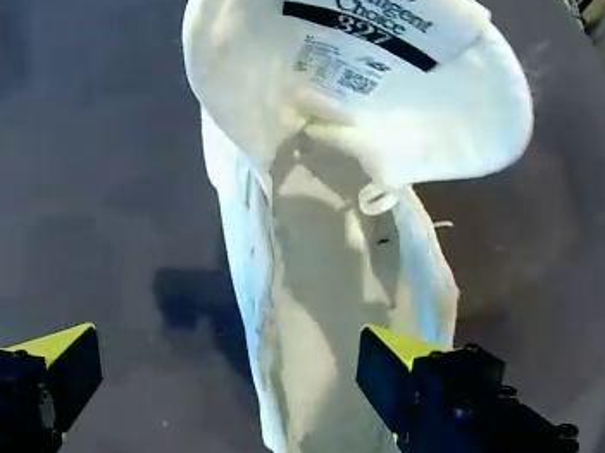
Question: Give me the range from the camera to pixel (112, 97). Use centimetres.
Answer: ~21.8 cm

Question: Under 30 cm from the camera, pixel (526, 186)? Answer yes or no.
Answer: yes

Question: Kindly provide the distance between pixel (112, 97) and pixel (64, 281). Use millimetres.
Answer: ~134 mm

